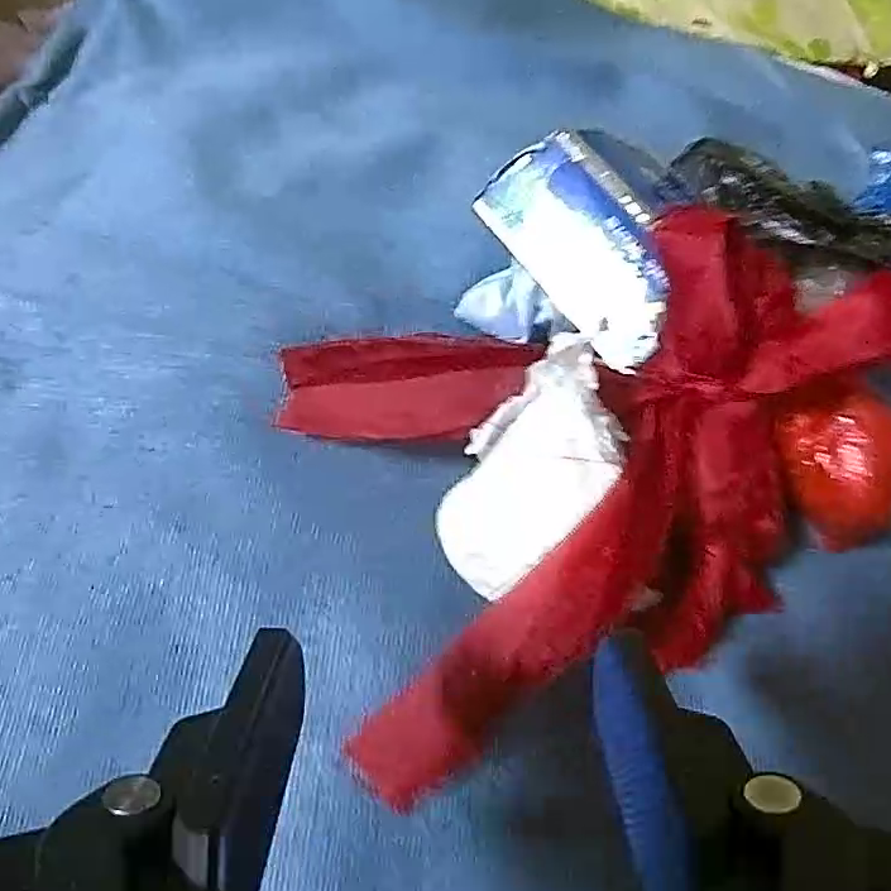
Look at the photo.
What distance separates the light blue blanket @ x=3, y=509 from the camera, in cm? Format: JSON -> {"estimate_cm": 19.5}
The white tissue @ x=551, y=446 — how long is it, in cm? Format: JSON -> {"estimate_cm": 5.4}
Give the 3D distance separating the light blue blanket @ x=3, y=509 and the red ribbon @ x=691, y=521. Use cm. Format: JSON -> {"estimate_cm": 18.9}
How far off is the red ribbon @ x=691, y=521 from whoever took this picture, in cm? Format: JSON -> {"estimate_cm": 19.3}
